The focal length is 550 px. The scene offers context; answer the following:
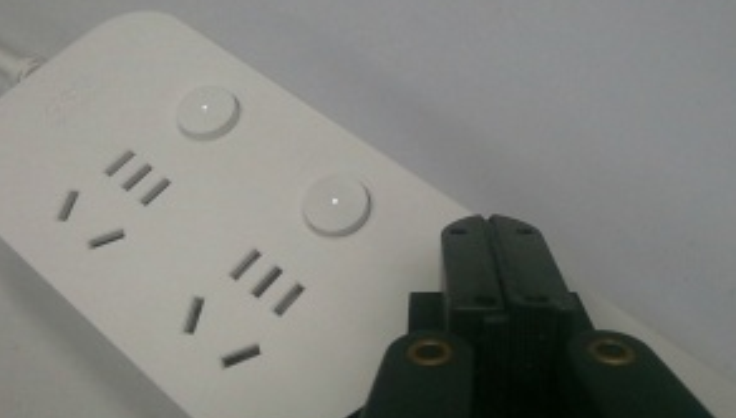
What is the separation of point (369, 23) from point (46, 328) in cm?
13.2

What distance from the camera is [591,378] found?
6.0 centimetres

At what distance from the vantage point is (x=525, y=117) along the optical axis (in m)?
0.16

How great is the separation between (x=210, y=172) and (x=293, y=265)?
0.103ft

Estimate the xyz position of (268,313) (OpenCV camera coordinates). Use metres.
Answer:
(-0.020, 0.021, 0.113)

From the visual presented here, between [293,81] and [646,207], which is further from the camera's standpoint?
[293,81]

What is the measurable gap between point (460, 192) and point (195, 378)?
0.276 ft

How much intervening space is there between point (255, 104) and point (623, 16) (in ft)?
0.41

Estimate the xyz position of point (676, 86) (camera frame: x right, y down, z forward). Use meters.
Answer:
(0.097, -0.038, 0.163)

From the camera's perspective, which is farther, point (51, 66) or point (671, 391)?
point (51, 66)

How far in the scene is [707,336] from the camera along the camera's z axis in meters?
0.13

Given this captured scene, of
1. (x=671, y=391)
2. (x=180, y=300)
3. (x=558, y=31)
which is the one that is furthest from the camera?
(x=558, y=31)

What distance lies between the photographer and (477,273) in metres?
0.08

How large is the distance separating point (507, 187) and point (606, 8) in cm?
7.9

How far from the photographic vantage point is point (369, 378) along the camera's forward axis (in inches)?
4.08

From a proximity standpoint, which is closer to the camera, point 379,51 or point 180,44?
point 180,44

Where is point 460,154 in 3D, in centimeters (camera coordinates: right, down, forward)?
(2.7, -1.6, 16.1)

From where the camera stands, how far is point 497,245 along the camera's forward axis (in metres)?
0.09

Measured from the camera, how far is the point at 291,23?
0.630ft

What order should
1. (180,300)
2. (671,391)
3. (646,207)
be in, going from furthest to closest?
1. (646,207)
2. (180,300)
3. (671,391)

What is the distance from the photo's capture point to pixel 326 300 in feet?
0.37

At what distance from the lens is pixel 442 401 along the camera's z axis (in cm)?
5.9

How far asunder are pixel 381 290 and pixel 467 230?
25mm
